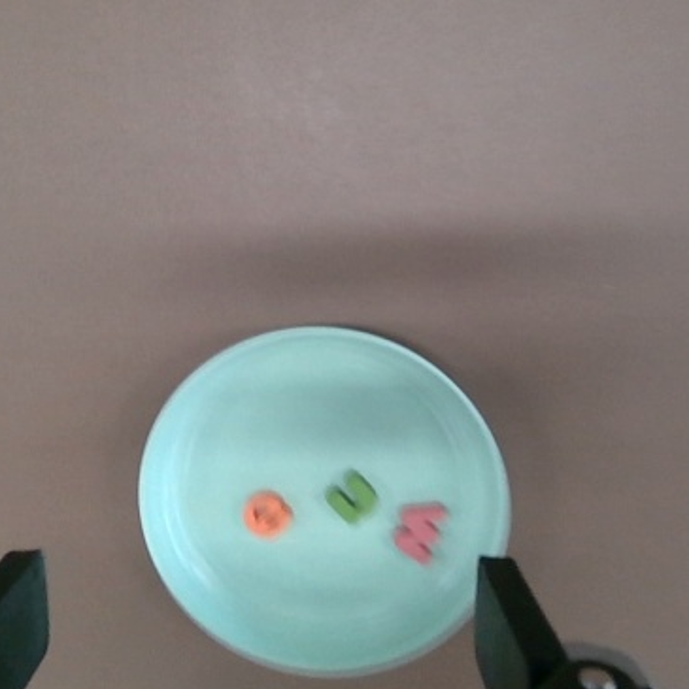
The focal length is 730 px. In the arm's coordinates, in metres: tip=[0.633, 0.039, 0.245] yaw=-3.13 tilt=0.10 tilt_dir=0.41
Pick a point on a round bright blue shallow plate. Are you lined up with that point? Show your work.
Round bright blue shallow plate: at (301, 406)
Where the gripper would land: (331, 348)
Gap right in the picture ≈ -0.017 m
Gap up in the picture ≈ -0.034 m
Picture right, in the arm's axes = (cos(yaw), sin(yaw)) = (cos(-3.13), sin(-3.13)) = (-1.000, -0.012)
Picture up, in the arm's axes = (-sin(yaw), cos(yaw)) = (0.012, -1.000)
Move = gap right × picture right + gap up × picture up = -0.017 × (-1.000, -0.012) + (-0.034) × (0.012, -1.000) = (0.017, 0.034) m
Goal = tip + move = (0.633, 0.039) + (0.017, 0.034) = (0.650, 0.073) m
Distance to move = √(0.017² + 0.034²) = 0.038 m
Lined up (within 0.02 m)? 0.038 ≥ 0.02, so no
